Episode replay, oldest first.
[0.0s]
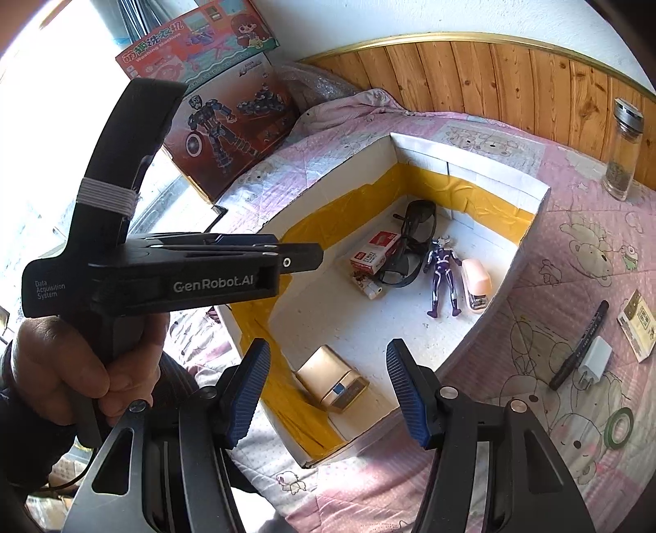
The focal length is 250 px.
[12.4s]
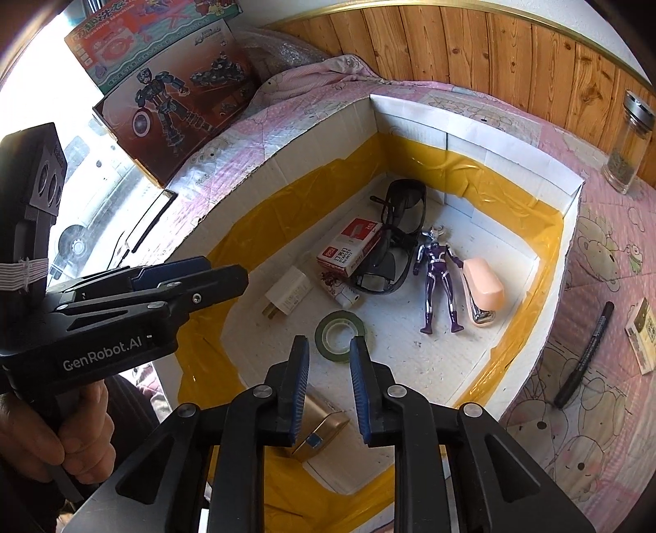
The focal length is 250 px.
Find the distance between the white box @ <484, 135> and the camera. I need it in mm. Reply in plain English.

The white box @ <484, 135> sits about 150 mm away.

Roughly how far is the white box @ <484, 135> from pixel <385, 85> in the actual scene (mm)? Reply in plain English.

Approximately 453 mm.

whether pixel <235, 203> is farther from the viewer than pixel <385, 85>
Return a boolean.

false

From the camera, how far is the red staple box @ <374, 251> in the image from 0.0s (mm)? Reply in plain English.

Roughly 313 mm.

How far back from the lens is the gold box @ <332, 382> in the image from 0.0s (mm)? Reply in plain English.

Somewhere near 217 mm.

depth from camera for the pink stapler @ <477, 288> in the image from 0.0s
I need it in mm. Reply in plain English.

219 mm.

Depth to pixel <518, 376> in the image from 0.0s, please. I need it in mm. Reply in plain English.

It's roughly 185 mm from the lens.

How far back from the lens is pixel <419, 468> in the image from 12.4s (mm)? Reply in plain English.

Maybe 45 mm.

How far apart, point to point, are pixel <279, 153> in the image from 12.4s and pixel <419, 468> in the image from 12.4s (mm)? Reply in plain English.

About 219 mm, straight-line.

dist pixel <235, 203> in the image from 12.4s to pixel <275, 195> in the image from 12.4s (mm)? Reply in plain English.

About 38 mm apart.

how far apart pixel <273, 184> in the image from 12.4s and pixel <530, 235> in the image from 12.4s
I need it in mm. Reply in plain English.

~247 mm

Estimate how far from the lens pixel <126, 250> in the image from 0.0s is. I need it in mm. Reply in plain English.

Roughly 73 mm.

